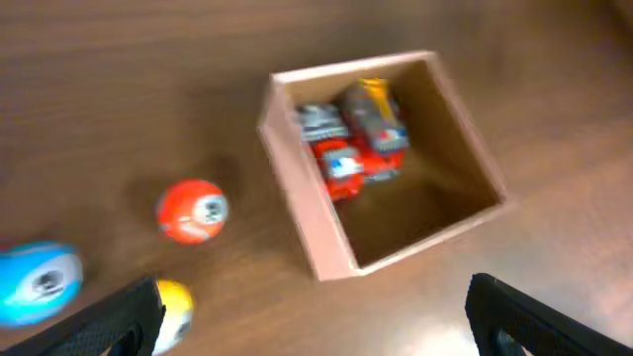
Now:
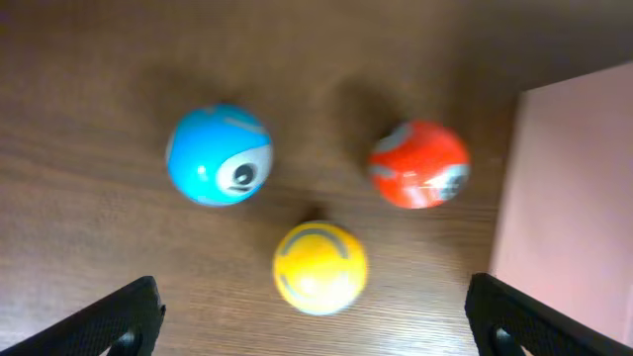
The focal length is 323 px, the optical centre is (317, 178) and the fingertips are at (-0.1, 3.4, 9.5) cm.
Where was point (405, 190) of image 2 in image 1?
[183, 230]
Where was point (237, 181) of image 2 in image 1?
[42, 289]
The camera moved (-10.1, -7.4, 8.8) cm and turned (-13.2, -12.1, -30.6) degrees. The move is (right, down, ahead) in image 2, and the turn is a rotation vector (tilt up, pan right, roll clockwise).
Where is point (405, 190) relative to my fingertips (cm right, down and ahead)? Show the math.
Match in image 1: (183, 230)
Lens distortion: small
With the camera's turn undone = (183, 230) rotated by (13.2, 12.1, 30.6) degrees = (266, 103)
Parallax in x = 266 - 405 = -139 px
Pixels from centre = 266 - 317 = -51 px
Depth = (focal length · move right - pixels from centre · move ahead) / parallax = (323 · (-10.1) - (-51) · 8.8) / (-139) = (-3262.3 - (-448.8)) / (-139) = -2813.5 / (-139) = 20.2 cm
Right of the camera = (x - centre x) · depth / focal length = (405 - 317) · 20.2 / 323 = 5.5 cm
Down from the camera = (y - centre y) · depth / focal length = (190 - 178) · 20.2 / 323 = 0.8 cm
From the fingertips = (right, down, depth) - fingertips = (5.5, 0.8, 20.2) - (-0.1, 3.4, 9.5) = (5.6, -2.6, 10.7) cm
Is that point where the fingertips would close? no
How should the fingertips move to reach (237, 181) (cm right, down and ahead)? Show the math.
Match in image 1: (42, 289)
Lens distortion: small
With the camera's turn undone = (42, 289) rotated by (13.2, 12.1, 30.6) degrees = (144, 89)
Parallax in x = 144 - 237 = -93 px
Pixels from centre = 144 - 317 = -173 px
Depth = (focal length · move right - pixels from centre · move ahead) / parallax = (323 · (-10.1) - (-173) · 8.8) / (-93) = (-3262.3 - (-1522.4)) / (-93) = -1739.9 / (-93) = 18.7 cm
Right of the camera = (x - centre x) · depth / focal length = (237 - 317) · 18.7 / 323 = -4.6 cm
Down from the camera = (y - centre y) · depth / focal length = (181 - 178) · 18.7 / 323 = 0.2 cm
From the fingertips = (right, down, depth) - fingertips = (-4.6, 0.2, 18.7) - (-0.1, 3.4, 9.5) = (-4.5, -3.2, 9.2) cm
Is that point where the fingertips would close? no
